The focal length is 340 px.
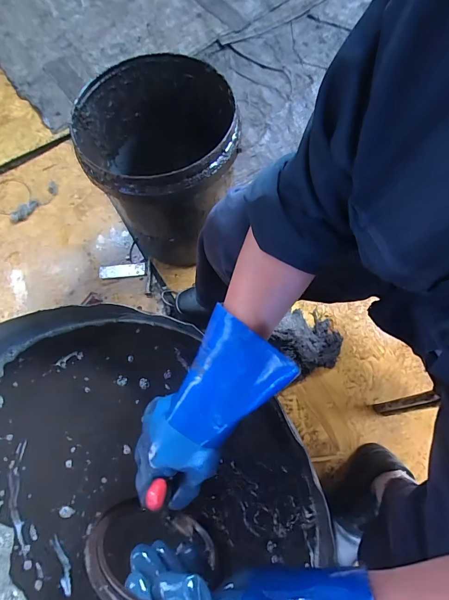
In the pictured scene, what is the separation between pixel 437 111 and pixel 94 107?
628mm

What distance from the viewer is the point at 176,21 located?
0.90 metres

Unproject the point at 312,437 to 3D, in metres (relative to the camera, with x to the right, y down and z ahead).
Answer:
(0.186, 0.290, 0.711)

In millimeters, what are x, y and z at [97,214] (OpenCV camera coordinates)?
(-340, -228, 898)

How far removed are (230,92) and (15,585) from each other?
0.78 meters

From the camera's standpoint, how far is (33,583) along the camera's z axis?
1.356ft

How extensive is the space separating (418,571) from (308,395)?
45.9 cm

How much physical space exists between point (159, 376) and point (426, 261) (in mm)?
373

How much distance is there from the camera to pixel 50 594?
408 millimetres

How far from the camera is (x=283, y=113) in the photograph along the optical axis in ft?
2.85

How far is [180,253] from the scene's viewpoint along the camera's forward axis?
0.79 metres

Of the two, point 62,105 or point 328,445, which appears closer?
point 328,445

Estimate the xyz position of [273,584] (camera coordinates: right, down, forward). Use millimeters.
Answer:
(43, 247, 293)

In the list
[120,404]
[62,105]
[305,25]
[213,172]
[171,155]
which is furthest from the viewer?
[62,105]

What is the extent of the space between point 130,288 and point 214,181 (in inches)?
14.93

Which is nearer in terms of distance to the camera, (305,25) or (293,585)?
(293,585)

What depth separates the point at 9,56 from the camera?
3.366ft

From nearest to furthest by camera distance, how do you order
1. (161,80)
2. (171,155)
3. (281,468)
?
1. (281,468)
2. (161,80)
3. (171,155)

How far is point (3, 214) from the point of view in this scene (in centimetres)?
91.6

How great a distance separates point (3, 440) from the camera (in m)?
0.47

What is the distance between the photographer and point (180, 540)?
424mm

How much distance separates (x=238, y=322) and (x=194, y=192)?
339 mm

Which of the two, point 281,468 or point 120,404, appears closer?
point 281,468
